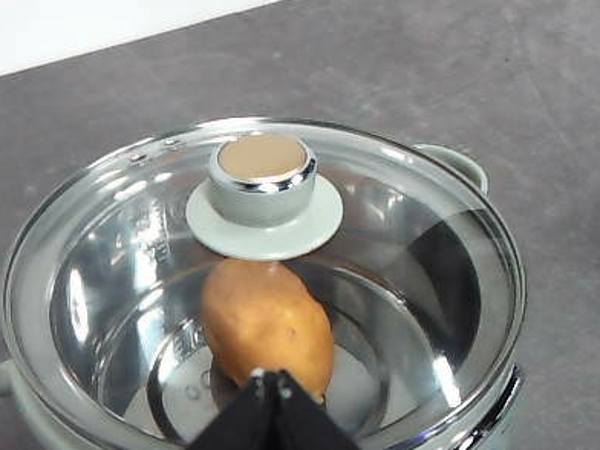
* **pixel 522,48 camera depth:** 807 mm
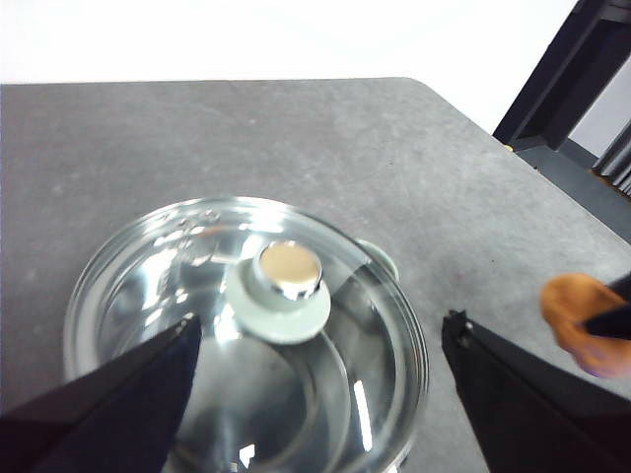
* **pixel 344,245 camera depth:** 393 mm
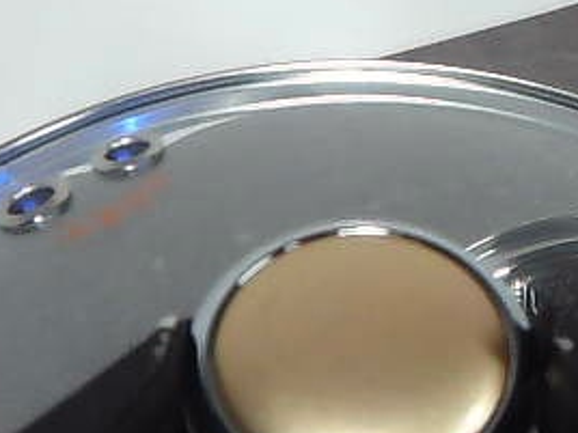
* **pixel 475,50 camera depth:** 905 mm
